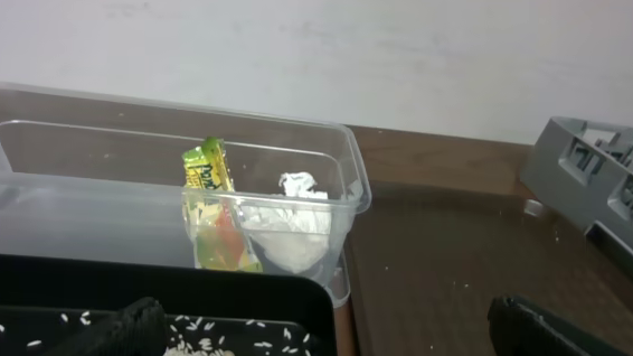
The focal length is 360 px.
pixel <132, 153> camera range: 36.0cm
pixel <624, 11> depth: 56.6cm
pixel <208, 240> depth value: 27.0cm
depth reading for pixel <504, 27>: 56.3cm
